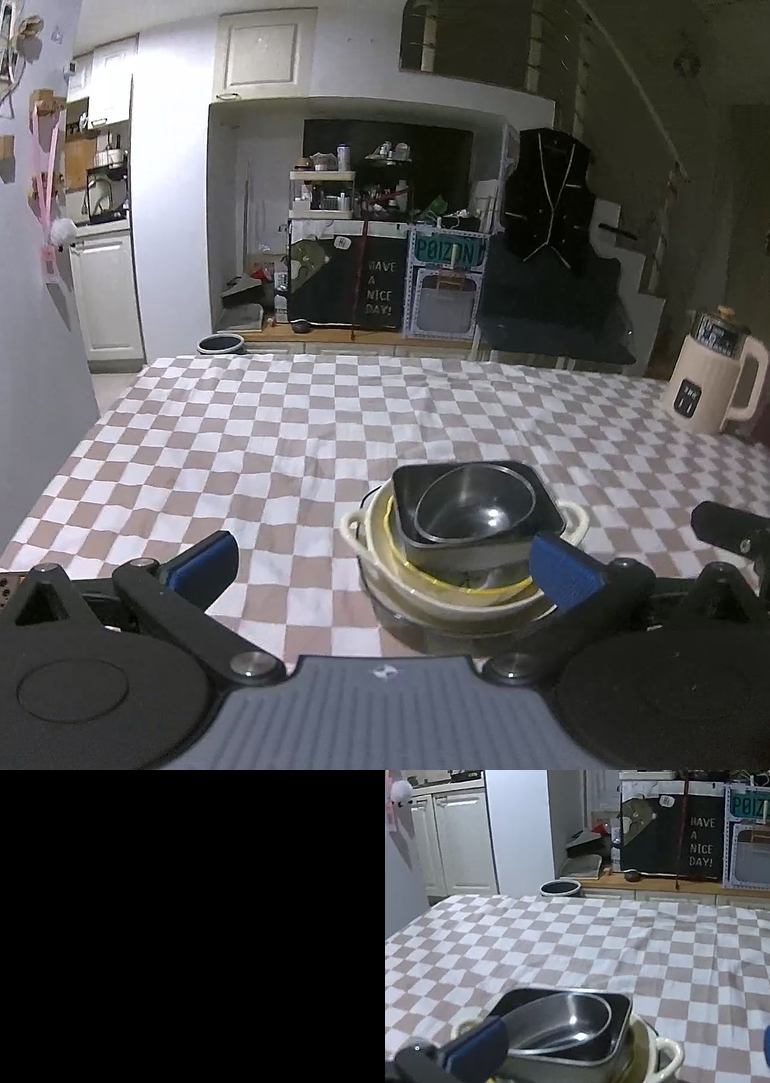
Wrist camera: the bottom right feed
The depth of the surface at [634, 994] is 0.54 m.
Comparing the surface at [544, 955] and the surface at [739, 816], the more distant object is the surface at [739, 816].
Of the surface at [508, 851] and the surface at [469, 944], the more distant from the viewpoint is the surface at [508, 851].
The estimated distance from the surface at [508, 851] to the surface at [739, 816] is 1.47 m.
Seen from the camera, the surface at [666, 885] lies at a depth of 2.35 m.
